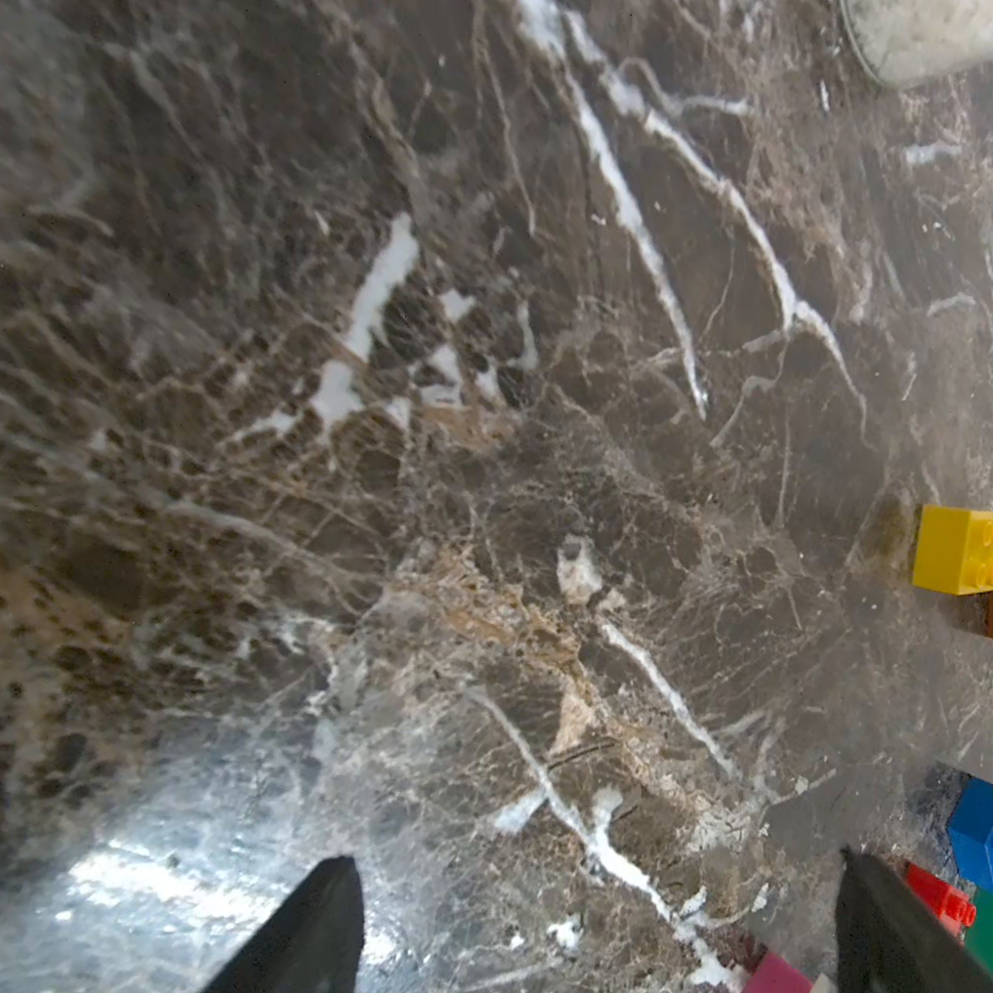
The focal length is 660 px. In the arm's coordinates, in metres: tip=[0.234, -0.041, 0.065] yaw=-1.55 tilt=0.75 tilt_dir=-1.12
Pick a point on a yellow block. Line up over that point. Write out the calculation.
Yellow block: pixel (966, 541)
Where the gripper would land: (420, 739)
Error right in the picture: about 0.220 m
Error up in the picture: about 0.013 m
Picture right, in the arm's axes = (cos(yaw), sin(yaw)) = (cos(-1.55), sin(-1.55)) = (0.021, -1.000)
Picture up, in the arm's axes = (-sin(yaw), cos(yaw)) = (1.000, 0.021)
Move = error right * picture right + error up * picture up = 0.220 * (0.021, -1.000) + 0.013 * (1.000, 0.021) = (0.018, -0.220) m
Goal = tip + move = (0.234, -0.041) + (0.018, -0.220) = (0.252, -0.261) m
Distance to move = sqrt(0.018^2 + (-0.220)^2) = 0.221 m
Lined up before the move (within 0.02 m)? 0.221 >= 0.02, so no
